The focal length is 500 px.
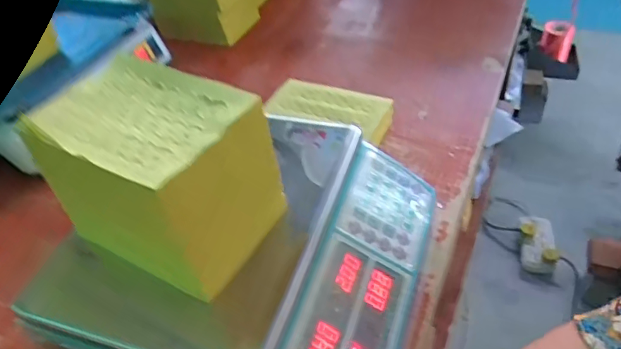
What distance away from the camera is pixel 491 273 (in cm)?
148.3

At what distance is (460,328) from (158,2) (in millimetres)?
1132

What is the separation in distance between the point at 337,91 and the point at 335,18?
329 millimetres

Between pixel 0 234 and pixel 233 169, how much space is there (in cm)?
39.0

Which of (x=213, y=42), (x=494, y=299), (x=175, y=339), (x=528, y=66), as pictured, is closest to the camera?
(x=175, y=339)

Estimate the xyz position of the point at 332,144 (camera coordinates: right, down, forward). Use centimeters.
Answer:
(2.2, -3.1, 51.0)

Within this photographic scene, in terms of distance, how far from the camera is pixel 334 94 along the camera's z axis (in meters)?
0.667

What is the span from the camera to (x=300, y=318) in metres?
0.407

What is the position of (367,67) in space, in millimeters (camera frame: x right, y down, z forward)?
(101, -187, 873)

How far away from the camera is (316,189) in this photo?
48.1cm

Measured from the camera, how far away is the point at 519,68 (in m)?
1.862

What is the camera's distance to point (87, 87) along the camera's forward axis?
0.422 metres

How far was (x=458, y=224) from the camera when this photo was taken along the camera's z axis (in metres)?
0.566

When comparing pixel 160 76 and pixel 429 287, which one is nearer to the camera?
pixel 160 76

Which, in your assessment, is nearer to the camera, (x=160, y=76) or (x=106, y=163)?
(x=106, y=163)

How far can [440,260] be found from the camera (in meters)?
0.532

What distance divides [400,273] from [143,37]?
0.574 meters

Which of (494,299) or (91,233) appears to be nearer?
(91,233)

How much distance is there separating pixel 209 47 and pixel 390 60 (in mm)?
318

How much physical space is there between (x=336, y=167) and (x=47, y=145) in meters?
0.253

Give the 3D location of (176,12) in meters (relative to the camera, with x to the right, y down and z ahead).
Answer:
(-0.244, -0.293, 0.899)

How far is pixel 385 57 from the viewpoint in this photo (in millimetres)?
857

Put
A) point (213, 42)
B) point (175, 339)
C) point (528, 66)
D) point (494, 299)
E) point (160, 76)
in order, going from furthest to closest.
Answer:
point (528, 66)
point (494, 299)
point (213, 42)
point (175, 339)
point (160, 76)
